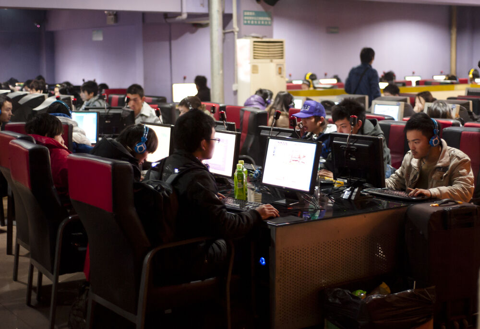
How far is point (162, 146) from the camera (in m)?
4.496
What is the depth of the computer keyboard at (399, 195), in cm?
322.1
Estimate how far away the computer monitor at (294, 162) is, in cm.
305.3
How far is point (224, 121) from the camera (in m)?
3.926
